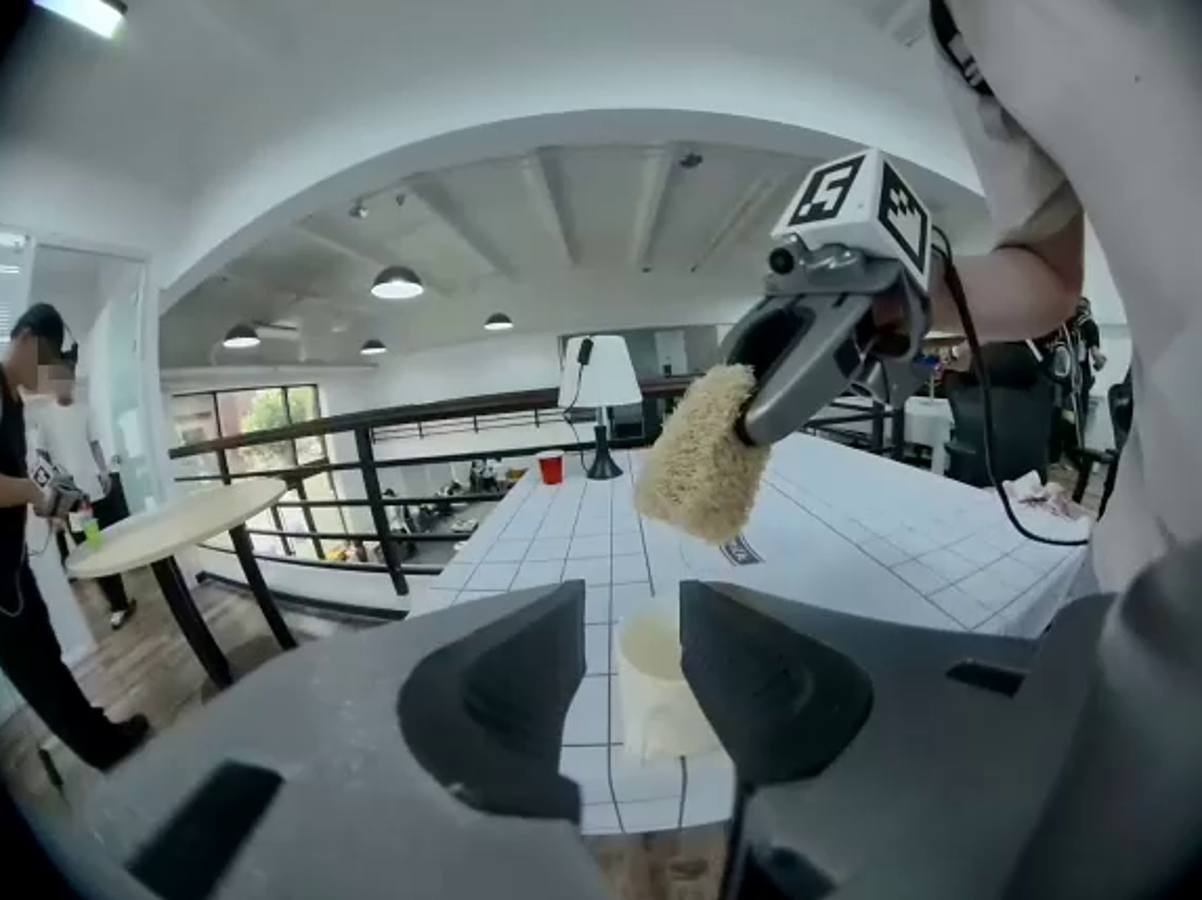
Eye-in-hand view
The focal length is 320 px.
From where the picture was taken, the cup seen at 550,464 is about 31.1 in away.
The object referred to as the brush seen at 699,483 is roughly 3.6 in long.
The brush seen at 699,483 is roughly 2.3 in across.
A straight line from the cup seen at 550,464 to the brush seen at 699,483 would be 27.0 in long.
